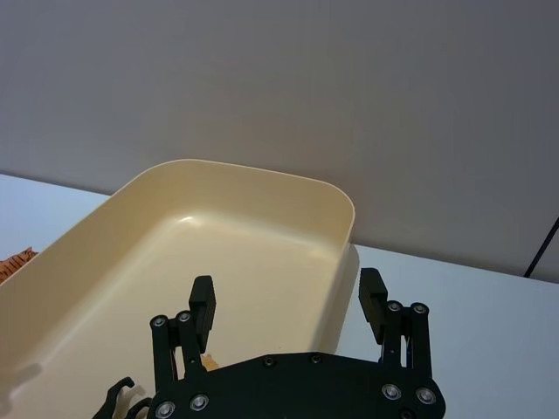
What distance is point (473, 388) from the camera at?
around 10.5 inches

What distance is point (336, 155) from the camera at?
around 13.3 inches

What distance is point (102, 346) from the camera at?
around 12.4 inches

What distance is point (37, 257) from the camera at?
around 11.9 inches

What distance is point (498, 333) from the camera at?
around 11.8 inches

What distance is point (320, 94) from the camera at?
around 11.9 inches

